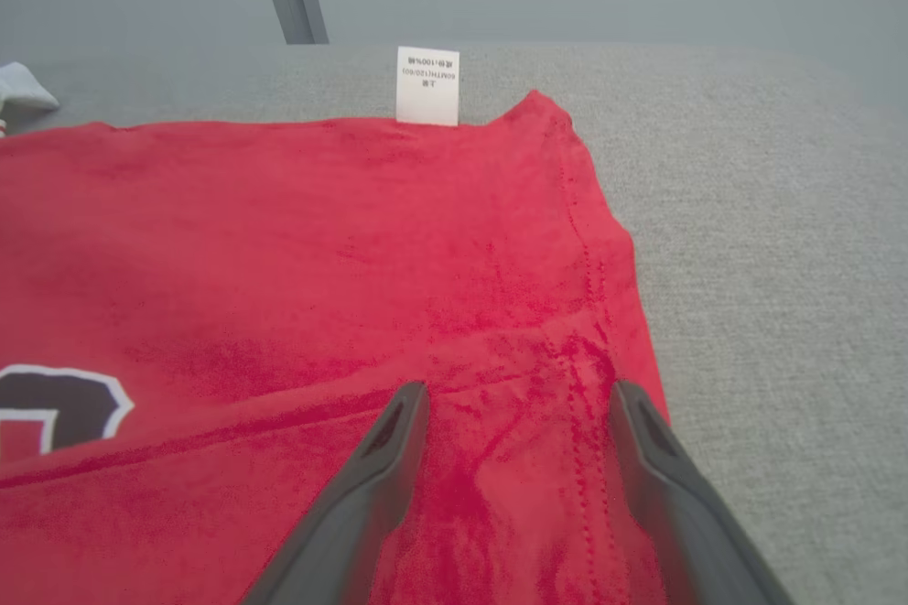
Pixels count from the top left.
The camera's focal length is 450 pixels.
Q: Would the garment at column 237, row 274 be right of centre in a horizontally flipped copy of this image?
A: yes
Q: Could the gripper sweep through the whole right half of the photo and hit the garment at column 237, row 274?
A: no
